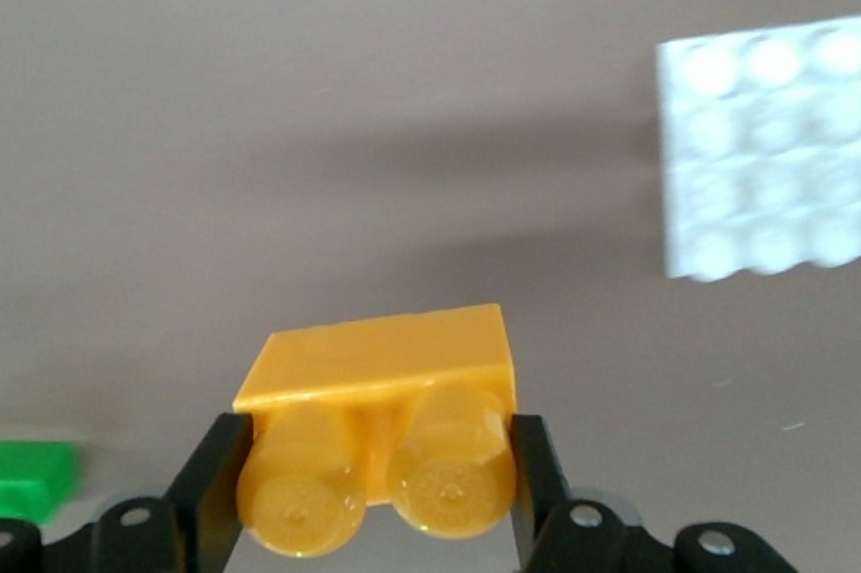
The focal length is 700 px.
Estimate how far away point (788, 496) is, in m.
0.422
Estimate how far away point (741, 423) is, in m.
0.409
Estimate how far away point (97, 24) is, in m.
0.353
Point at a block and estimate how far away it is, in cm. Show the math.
Pixel: (797, 160)
Edge pixels: (790, 26), (818, 265)
Span in pixels = sqrt((818 - 790)^2 + (265 - 26)^2) = 241 px
Real span: about 12.6 cm
Distance = focal length * real span / span in pixels = 700 * 12.6 / 241 = 36.6 cm
